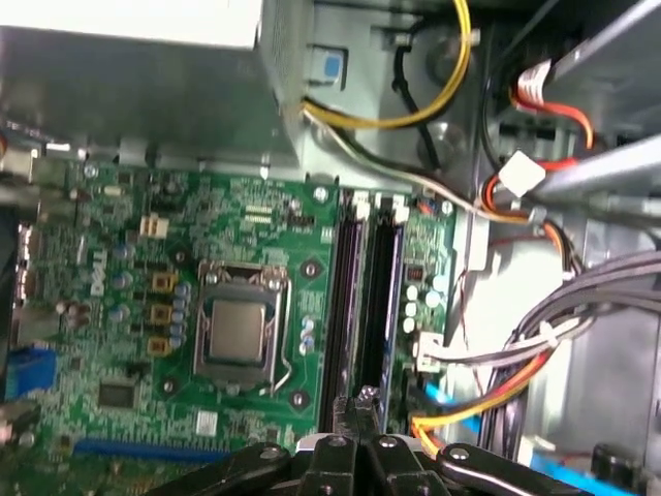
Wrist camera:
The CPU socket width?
2 inches
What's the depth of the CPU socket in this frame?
9 inches
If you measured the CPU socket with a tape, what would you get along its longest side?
3 inches
